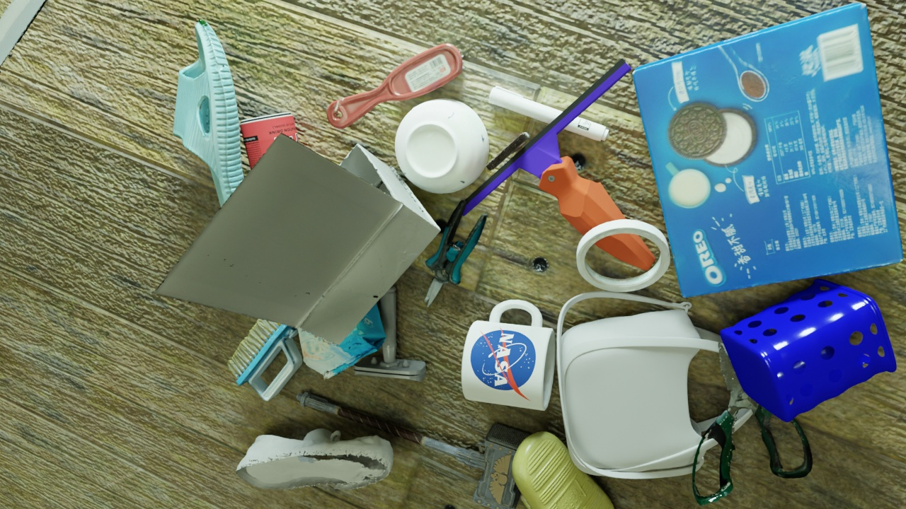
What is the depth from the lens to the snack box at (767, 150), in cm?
62.0
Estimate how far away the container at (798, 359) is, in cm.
62.3
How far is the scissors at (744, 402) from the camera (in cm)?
68.8
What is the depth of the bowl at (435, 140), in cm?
71.4
